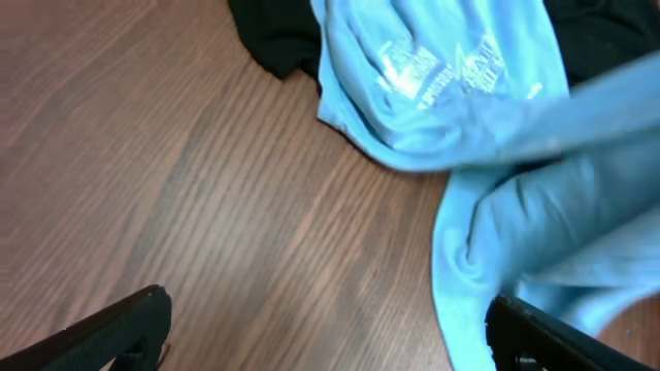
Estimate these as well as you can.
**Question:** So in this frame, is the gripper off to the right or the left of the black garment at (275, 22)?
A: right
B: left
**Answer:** A

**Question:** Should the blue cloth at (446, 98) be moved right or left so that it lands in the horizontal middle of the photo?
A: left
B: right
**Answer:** A

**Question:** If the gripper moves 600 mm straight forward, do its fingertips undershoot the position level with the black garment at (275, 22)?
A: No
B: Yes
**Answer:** A

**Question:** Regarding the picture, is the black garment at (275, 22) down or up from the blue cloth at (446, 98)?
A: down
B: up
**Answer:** B

